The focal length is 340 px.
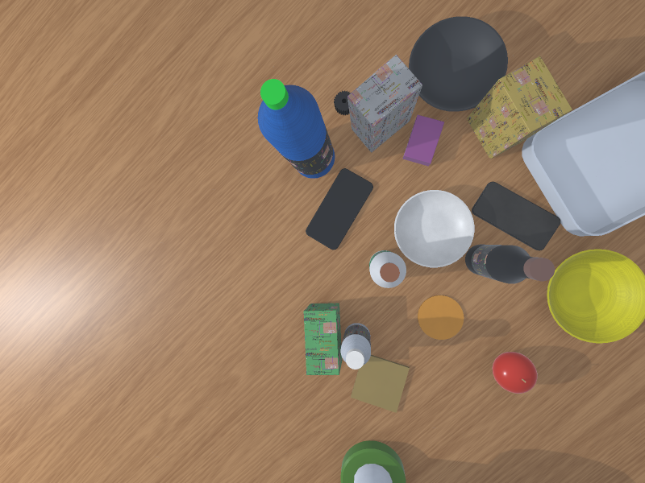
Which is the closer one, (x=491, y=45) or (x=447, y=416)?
(x=491, y=45)

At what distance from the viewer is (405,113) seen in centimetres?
59.9

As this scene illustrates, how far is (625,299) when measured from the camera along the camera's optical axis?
23.98 inches

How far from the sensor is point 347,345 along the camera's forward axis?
580mm

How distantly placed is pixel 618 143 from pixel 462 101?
294 millimetres

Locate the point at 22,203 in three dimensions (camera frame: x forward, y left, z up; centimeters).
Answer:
(79.1, 70.2, 9.0)

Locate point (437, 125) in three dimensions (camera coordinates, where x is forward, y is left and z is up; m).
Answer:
(0.644, -0.219, 0.220)

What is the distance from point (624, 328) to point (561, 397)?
0.557ft

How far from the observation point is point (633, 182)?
0.62m

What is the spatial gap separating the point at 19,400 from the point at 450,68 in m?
1.20

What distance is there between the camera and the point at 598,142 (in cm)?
63.0

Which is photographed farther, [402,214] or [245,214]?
[245,214]

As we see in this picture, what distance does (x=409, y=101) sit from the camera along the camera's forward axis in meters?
0.55

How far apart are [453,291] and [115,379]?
76.0 cm

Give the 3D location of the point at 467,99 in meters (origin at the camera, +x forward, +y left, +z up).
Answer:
(0.651, -0.279, 0.274)

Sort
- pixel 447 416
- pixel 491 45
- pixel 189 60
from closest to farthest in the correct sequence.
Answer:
pixel 491 45, pixel 447 416, pixel 189 60

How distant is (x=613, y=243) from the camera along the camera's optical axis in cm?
63.0

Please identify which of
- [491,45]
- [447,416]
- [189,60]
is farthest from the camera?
[189,60]

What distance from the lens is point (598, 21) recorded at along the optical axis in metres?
0.63

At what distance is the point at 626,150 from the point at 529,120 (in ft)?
0.95

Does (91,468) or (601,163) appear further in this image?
(91,468)

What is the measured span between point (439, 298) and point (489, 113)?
13.65 inches

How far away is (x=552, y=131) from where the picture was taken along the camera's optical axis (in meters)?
0.64
